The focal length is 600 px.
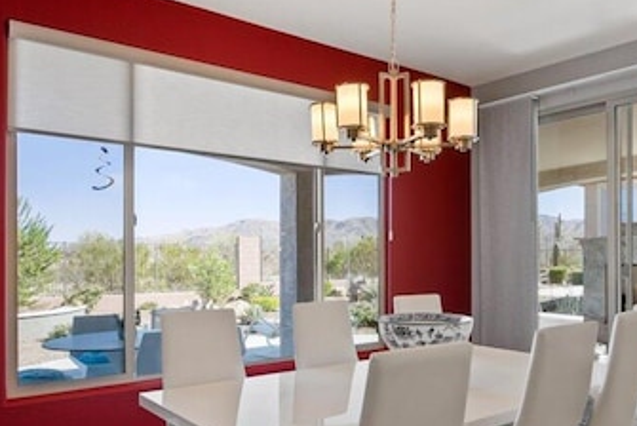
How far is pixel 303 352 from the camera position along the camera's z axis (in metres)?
2.95

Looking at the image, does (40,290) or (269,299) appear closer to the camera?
(40,290)

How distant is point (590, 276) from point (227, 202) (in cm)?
251

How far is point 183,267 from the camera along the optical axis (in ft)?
11.5

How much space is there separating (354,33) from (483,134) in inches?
58.0

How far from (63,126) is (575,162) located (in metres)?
3.25

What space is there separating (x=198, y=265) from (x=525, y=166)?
2.45 meters

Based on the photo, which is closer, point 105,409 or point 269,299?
point 105,409

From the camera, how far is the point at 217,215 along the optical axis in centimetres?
369

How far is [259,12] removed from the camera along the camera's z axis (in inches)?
142

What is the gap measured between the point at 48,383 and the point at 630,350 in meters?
2.71

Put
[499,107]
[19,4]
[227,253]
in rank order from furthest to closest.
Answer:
[499,107] → [227,253] → [19,4]

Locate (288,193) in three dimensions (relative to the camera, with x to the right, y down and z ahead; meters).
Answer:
(-0.18, -0.12, 4.00)

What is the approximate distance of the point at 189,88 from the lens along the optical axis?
11.5ft

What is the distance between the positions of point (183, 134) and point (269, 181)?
0.65 meters

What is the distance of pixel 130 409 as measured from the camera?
318 centimetres

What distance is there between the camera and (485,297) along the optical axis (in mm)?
4627

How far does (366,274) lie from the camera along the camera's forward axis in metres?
4.33

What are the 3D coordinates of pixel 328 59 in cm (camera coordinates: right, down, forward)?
(8, -101, 412)

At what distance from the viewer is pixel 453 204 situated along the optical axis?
4.81 metres

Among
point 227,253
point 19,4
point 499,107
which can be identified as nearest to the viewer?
point 19,4

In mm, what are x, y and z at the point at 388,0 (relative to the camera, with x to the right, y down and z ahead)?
(400, -1155, 3376)
